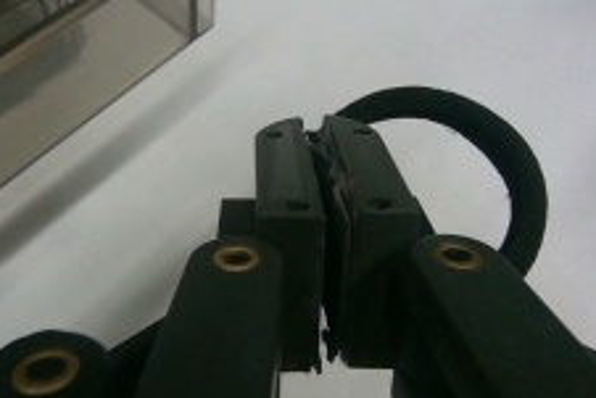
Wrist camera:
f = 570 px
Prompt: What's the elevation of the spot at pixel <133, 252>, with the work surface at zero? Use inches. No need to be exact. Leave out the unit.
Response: 0

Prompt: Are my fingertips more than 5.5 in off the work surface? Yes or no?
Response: no

